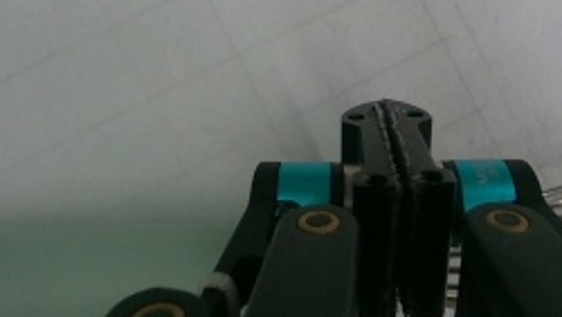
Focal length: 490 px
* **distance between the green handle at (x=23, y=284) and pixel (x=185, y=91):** 6 centimeters
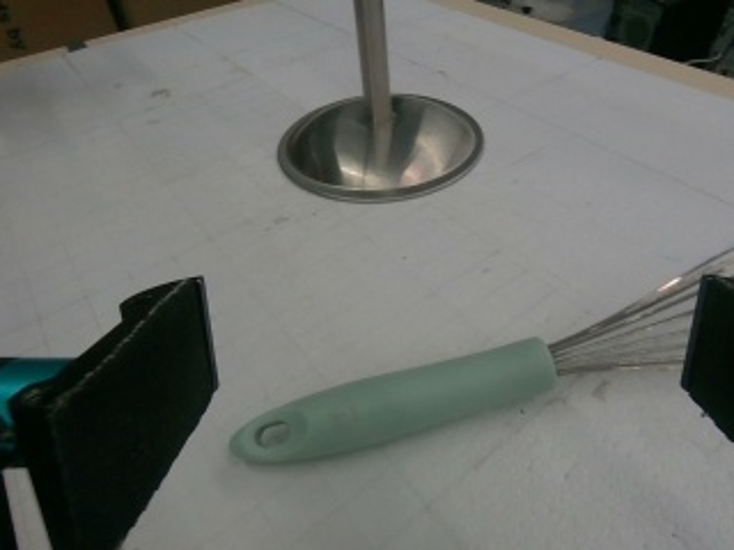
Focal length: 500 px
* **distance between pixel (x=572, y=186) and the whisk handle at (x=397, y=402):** 19 centimeters
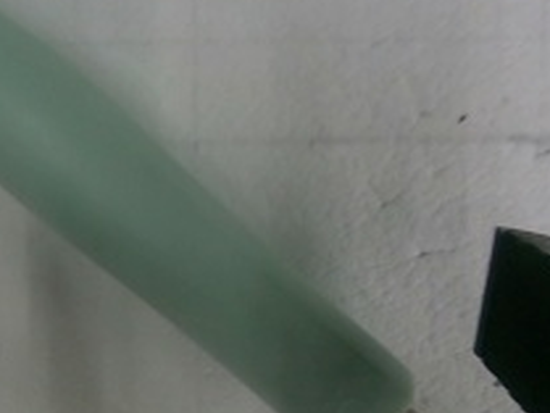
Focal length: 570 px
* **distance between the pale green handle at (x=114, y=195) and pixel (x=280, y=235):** 4 centimeters
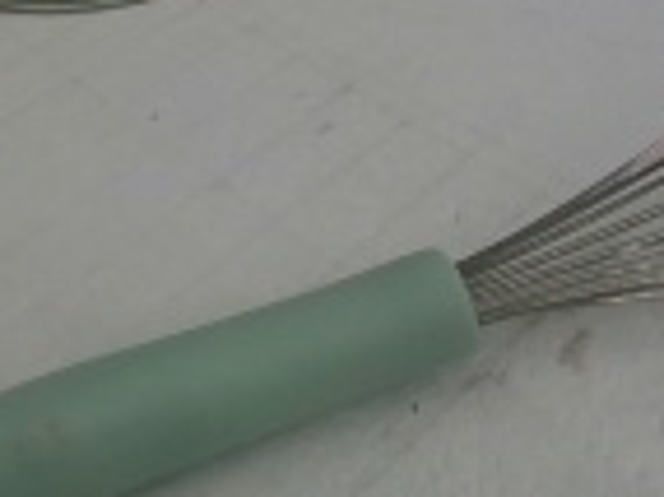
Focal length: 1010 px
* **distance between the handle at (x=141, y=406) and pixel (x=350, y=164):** 9 centimeters
